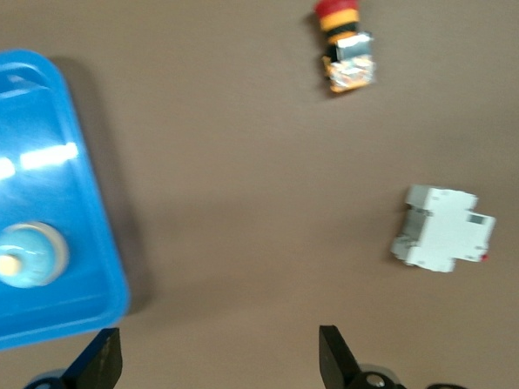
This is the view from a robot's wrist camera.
Query: How much should the hand move in the plane perpendicular to the gripper's axis to point right at the orange-red button located at column 345, row 51?
1. 4.0 inches to the right; 7.1 inches up
2. 4.0 inches to the left; 7.1 inches down
3. 4.0 inches to the right; 7.1 inches down
4. 4.0 inches to the left; 7.1 inches up
Result: 1.
Query: How far should you strafe to line up with the white breaker located at column 441, row 227?
1. 7.7 inches to the right
2. 7.7 inches to the left
Result: 1.
Query: if the hand moves 14 inches straight ahead, does it still fall short of the white breaker located at column 441, row 227
1. Yes
2. No
Result: 2.
Query: I want to point straight at the white breaker located at column 441, row 227. In my camera view, up or down?
1. down
2. up
Result: 2.
